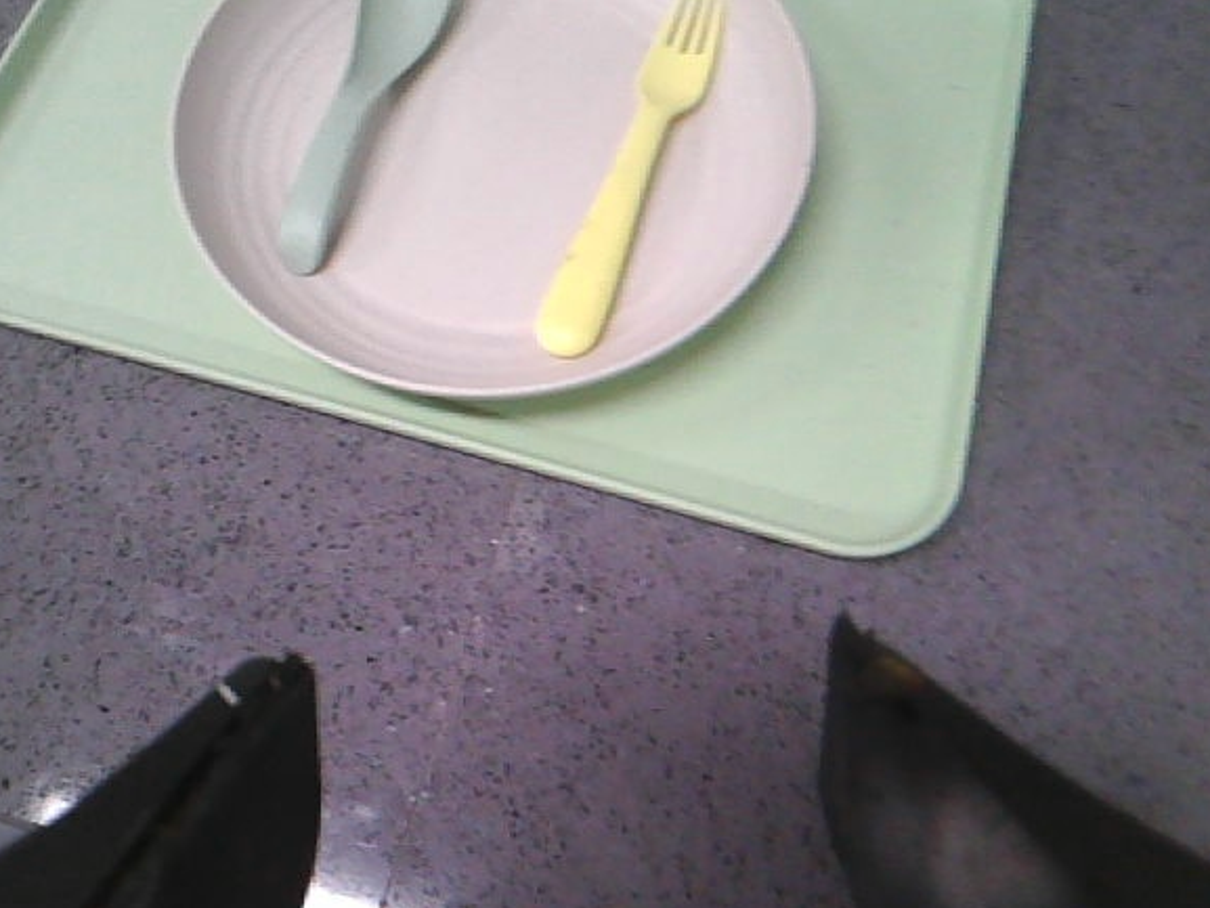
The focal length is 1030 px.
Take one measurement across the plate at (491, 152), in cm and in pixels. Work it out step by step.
True size ≈ 21.3 cm
Edge pixels: (177, 181), (806, 181)
Size in pixels = 806 - 177 = 629 px
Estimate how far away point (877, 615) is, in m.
0.322
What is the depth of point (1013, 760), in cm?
8.6
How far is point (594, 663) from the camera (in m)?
0.320
